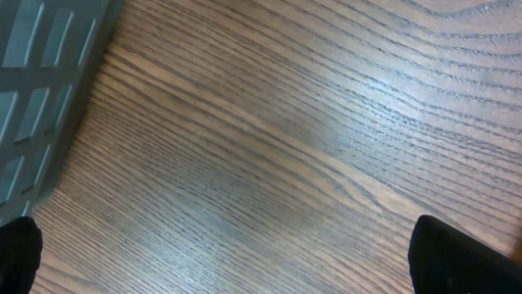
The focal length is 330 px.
delta to the grey basket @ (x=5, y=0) (gripper frame) (inches; positive means right and down and forward) ... [-2.7, -2.4, 1.6]
